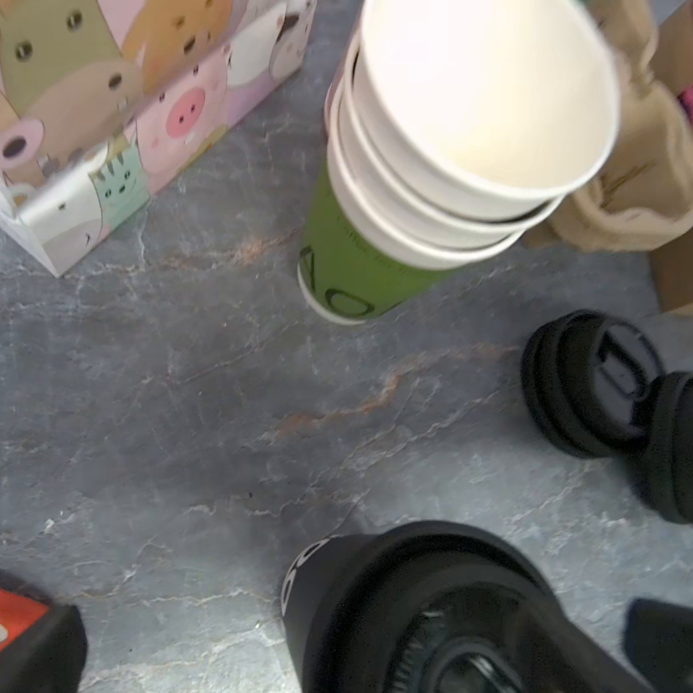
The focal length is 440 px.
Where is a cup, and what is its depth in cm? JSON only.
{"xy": [487, 90], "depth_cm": 15.3}
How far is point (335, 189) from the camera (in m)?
0.170
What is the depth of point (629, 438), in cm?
25.7
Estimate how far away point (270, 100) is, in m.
0.286
